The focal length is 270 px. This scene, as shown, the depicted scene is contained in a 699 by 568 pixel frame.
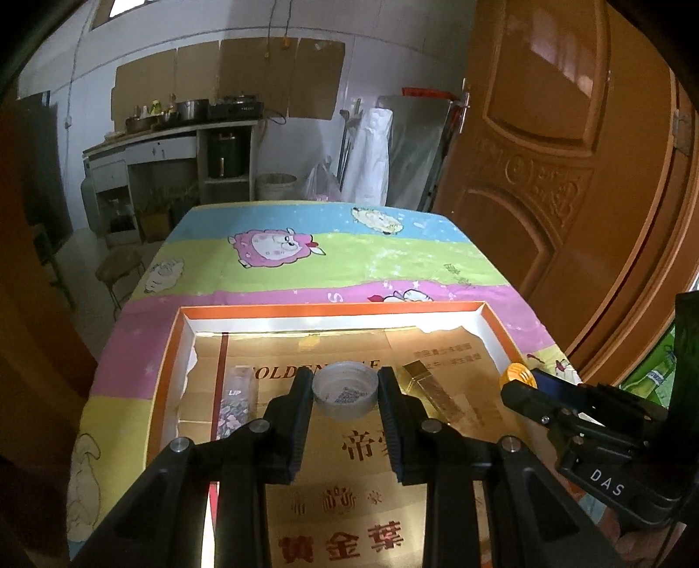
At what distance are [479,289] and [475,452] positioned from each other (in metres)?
0.323

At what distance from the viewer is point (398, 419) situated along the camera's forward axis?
0.084 metres

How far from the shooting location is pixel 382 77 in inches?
57.03

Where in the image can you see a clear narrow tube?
[234,404]

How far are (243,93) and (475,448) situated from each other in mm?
2103

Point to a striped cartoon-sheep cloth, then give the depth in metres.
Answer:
(350, 258), 0.345 metres

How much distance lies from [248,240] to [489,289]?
0.353 metres

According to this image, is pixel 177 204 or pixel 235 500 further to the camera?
pixel 177 204

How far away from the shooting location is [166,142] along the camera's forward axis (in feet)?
3.377

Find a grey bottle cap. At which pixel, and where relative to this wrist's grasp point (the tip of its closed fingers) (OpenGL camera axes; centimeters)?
(345, 390), offset (0.0, -0.3, 1.4)

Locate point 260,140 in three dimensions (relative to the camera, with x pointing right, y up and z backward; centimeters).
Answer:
(-60.6, 116.3, -156.1)

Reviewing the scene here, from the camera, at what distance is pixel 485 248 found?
2.537 feet

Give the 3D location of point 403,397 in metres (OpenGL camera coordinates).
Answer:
(0.021, -0.035, -0.095)

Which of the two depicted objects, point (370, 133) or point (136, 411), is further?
point (370, 133)

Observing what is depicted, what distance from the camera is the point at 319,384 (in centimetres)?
11.8

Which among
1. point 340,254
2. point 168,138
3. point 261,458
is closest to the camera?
point 261,458

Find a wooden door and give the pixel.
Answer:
(568, 153)

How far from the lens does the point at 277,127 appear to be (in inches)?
60.61

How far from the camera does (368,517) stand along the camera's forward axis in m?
0.128

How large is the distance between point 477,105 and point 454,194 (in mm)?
381

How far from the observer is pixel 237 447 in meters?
0.068
